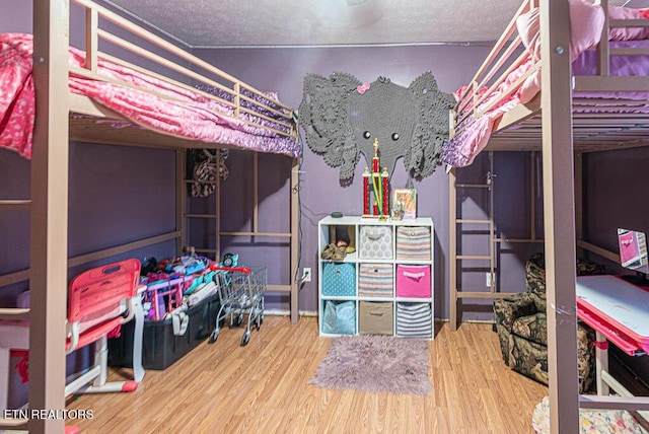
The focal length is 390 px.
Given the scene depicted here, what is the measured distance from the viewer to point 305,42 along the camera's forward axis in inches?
140

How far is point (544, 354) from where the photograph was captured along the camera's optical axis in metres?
2.40

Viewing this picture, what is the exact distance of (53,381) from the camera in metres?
1.09

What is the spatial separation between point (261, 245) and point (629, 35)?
10.3 feet

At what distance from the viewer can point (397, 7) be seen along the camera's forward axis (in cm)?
283

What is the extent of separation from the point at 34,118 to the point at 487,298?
3.49 m

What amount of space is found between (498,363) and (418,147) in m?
1.87

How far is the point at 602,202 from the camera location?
114 inches

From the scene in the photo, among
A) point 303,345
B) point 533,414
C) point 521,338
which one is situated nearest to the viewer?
point 533,414

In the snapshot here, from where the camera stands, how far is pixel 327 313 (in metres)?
3.28

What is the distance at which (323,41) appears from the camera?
353 cm

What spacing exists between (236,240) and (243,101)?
4.37 feet

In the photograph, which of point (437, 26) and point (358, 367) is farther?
point (437, 26)

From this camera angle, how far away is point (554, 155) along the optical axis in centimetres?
109

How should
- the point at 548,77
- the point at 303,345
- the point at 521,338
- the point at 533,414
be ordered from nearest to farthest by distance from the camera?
the point at 548,77 → the point at 533,414 → the point at 521,338 → the point at 303,345

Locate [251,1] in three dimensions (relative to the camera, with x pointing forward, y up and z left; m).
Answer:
(2.76, 1.54, 0.52)

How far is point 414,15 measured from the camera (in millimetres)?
2963

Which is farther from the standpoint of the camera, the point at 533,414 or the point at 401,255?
the point at 401,255

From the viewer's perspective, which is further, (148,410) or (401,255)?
(401,255)

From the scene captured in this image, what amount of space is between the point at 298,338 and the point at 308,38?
2.62 metres

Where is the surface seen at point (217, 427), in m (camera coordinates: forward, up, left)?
(2.02, -1.10, 0.56)

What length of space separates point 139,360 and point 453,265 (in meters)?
2.52

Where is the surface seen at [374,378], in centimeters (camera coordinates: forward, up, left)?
(251, -105, -32)
